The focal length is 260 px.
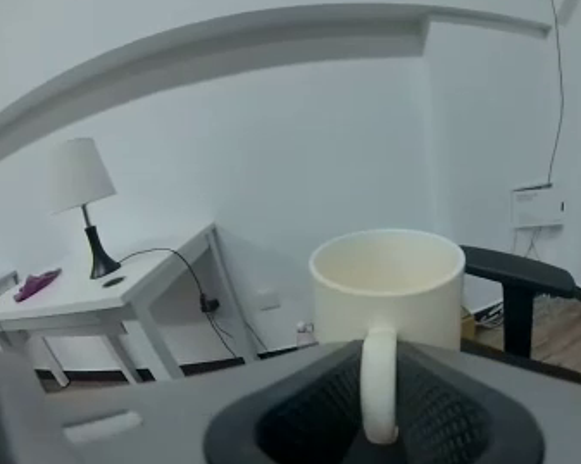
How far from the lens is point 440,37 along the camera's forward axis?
2.404ft

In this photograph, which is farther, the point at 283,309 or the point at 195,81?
the point at 283,309

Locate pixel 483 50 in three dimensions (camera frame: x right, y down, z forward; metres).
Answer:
(0.723, -0.752, 0.706)

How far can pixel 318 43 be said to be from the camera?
0.847 m

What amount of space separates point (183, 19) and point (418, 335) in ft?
3.595

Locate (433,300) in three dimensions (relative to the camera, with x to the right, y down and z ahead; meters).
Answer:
(0.058, 0.030, 0.095)

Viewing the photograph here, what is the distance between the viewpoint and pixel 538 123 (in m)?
0.728

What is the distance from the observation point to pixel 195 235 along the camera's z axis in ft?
3.077

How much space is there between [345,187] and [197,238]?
573 mm

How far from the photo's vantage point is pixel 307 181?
100.3cm

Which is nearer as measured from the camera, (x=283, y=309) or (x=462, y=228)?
(x=462, y=228)

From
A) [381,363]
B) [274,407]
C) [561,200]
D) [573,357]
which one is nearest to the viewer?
[274,407]

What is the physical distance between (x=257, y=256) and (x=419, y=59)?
1043 millimetres

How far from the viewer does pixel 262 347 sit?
48.67 inches

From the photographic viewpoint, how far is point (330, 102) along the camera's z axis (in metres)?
0.909

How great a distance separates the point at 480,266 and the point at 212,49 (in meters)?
1.113

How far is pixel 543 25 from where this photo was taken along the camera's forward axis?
1.856 feet

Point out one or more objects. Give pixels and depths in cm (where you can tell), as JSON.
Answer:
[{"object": "white table", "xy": [121, 285]}, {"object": "white-shaded lamp", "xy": [85, 185]}, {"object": "purple cloth", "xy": [38, 282]}, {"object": "cream cup", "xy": [385, 285], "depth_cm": 13.5}]
